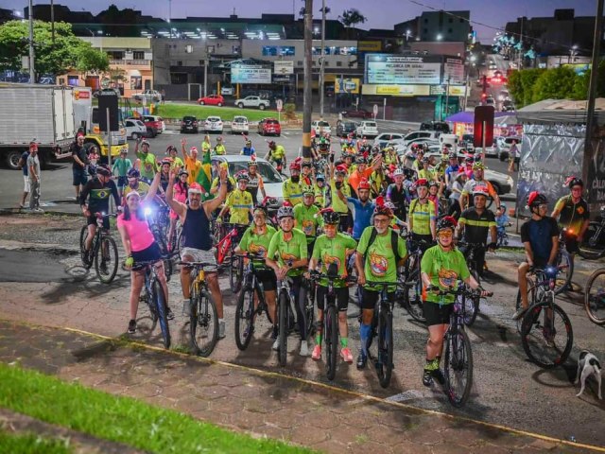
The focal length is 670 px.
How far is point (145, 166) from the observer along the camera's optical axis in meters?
15.9

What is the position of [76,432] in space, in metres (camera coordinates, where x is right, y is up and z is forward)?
(-1.55, -1.40, 4.57)

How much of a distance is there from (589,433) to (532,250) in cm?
339

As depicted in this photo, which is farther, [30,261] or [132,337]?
[30,261]

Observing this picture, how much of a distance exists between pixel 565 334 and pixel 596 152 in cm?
978

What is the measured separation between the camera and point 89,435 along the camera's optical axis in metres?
4.57

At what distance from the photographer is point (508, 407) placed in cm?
709

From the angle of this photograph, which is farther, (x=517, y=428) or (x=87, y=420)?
(x=517, y=428)

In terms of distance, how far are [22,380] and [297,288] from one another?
3516mm

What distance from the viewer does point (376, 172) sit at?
16.3 m

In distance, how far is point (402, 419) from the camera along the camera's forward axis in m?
6.60

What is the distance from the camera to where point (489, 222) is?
10.4 m

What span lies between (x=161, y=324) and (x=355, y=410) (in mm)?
3044

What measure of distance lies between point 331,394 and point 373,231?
6.57 ft

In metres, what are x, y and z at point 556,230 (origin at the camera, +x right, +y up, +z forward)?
(3.53, -0.05, 9.30)

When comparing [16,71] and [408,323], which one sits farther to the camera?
[16,71]

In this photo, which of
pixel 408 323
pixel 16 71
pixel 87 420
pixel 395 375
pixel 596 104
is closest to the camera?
pixel 87 420

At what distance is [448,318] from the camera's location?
7391 millimetres

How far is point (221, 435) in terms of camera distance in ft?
17.9

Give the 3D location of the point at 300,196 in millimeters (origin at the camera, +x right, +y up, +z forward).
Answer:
(-48, 622, 13547)

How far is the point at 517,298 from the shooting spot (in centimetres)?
1041

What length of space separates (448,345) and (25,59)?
4439cm

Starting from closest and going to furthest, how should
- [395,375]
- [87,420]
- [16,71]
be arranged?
[87,420], [395,375], [16,71]
